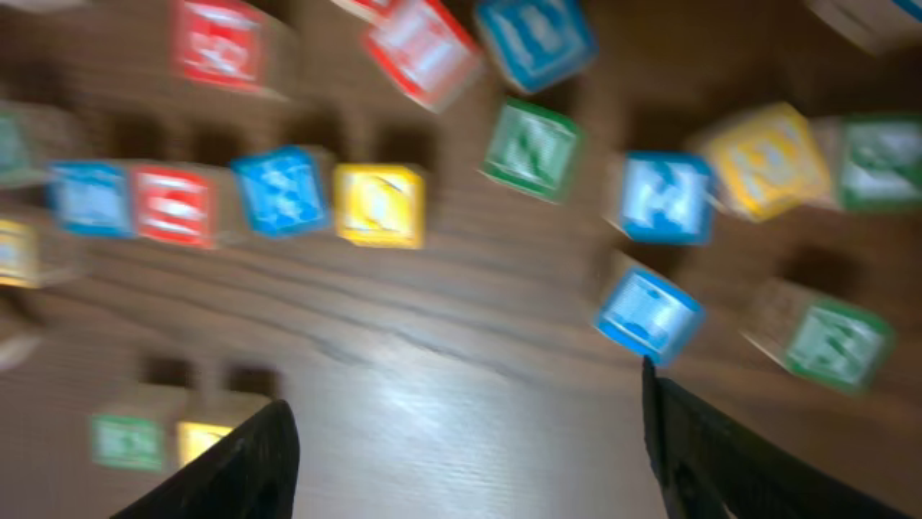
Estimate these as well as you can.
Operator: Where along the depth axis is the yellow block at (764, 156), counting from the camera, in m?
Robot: 0.17 meters
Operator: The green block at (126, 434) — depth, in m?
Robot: 0.22 meters
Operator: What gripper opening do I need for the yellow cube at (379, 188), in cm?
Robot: 4 centimeters
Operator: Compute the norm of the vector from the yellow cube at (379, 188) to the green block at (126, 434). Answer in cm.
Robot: 17 centimeters
